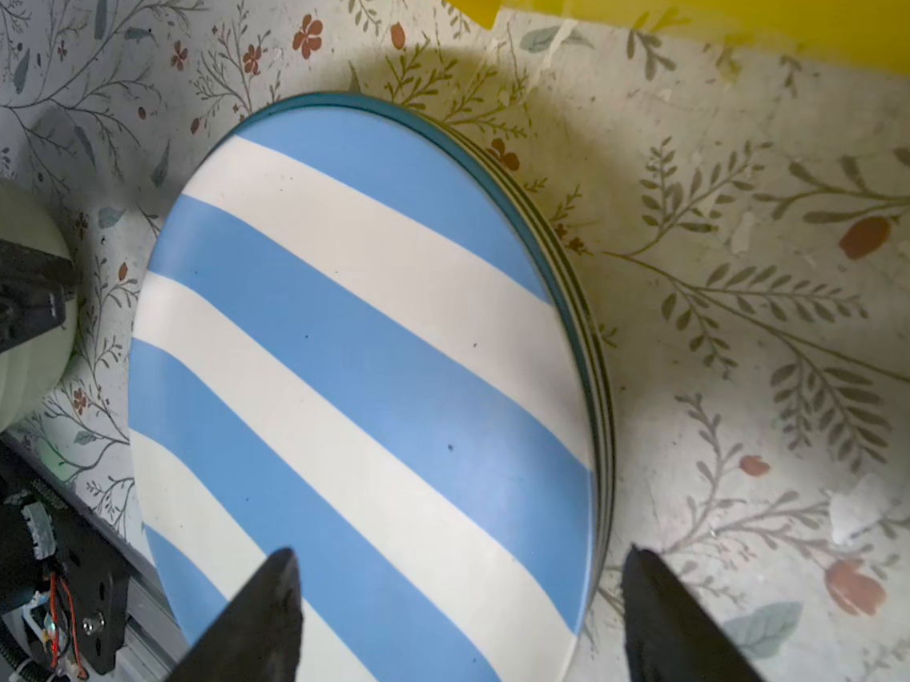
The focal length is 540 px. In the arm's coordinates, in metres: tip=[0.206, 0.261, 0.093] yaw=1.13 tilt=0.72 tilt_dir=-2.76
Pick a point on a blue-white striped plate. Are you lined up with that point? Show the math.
Blue-white striped plate: at (373, 396)
Where the gripper would land if lowered vertically: (552, 497)
Gap right in the image ~ -0.059 m
Gap up in the image ~ 0.015 m
Image right, in the arm's axes = (cos(yaw), sin(yaw)) = (cos(1.13), sin(1.13)) = (0.427, 0.904)
Image up, in the arm's axes = (-sin(yaw), cos(yaw)) = (-0.904, 0.427)
Move = gap right * image right + gap up * image up = -0.059 * (0.427, 0.904) + 0.015 * (-0.904, 0.427) = (-0.039, -0.047) m
New position = tip + move = (0.206, 0.261) + (-0.039, -0.047) = (0.167, 0.214) m
Distance to move = sqrt((-0.039)**2 + (-0.047)**2) = 0.061 m
Lined up (within 0.02 m)? 0.061 >= 0.02, so no
